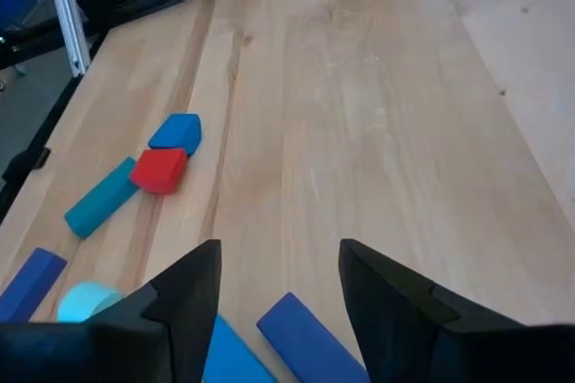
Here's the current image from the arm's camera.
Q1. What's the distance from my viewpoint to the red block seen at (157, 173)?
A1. 256 mm.

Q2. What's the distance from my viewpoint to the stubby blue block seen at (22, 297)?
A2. 242 mm.

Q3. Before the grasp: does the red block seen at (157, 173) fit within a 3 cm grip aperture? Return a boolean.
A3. False

